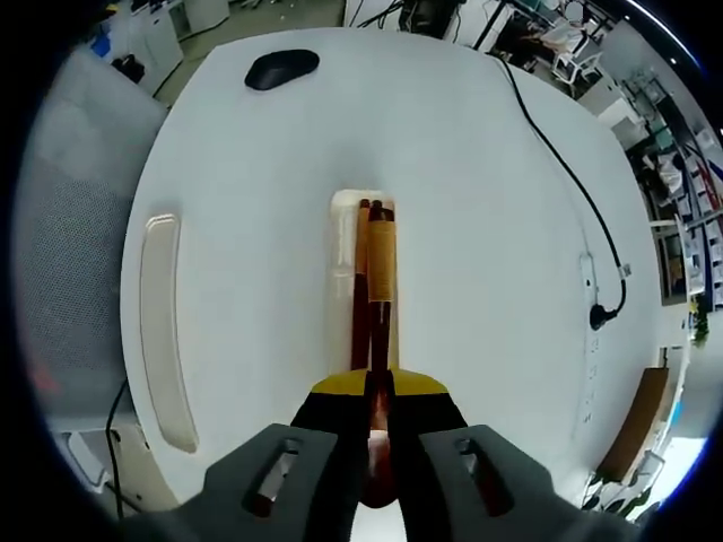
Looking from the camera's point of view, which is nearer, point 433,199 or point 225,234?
point 225,234

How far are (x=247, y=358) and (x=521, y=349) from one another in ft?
0.849

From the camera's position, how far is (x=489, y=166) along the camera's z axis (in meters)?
0.239

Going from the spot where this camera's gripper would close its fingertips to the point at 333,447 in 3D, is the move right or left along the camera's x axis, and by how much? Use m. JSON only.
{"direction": "left", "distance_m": 0.023}

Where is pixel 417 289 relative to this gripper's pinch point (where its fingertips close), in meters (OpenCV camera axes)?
(0.026, -0.033, 0.070)

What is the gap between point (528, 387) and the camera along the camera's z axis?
194 mm

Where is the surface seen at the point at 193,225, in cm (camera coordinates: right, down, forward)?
(-17.2, -3.7, 17.9)

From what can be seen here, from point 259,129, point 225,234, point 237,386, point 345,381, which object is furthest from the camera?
point 259,129

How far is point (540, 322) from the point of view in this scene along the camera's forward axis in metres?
0.210

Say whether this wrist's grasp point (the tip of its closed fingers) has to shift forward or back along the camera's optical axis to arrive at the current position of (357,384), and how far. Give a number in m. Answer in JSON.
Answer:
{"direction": "back", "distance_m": 0.038}

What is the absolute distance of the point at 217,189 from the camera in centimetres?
19.0

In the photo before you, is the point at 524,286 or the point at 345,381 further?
the point at 524,286

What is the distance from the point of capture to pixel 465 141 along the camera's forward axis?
24.1 centimetres

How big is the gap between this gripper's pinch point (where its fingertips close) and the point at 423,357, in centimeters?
7.1

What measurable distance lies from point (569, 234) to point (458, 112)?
0.223 m

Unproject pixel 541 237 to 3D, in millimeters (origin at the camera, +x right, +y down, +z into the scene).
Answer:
(200, -31, 231)

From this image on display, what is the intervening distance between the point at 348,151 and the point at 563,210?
0.293m

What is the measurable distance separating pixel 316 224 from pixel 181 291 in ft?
0.476

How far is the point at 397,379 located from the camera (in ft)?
0.305

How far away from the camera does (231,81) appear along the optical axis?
22.0 cm

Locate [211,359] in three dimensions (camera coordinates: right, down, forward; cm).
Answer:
(-14.0, 8.4, 16.0)

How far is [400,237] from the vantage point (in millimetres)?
204

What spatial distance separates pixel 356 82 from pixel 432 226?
8.33 inches

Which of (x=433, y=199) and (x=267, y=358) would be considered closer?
(x=267, y=358)

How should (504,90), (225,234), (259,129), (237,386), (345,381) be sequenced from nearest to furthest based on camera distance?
1. (345,381)
2. (237,386)
3. (225,234)
4. (259,129)
5. (504,90)

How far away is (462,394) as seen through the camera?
0.185 meters

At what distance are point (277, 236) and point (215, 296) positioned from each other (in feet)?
0.253
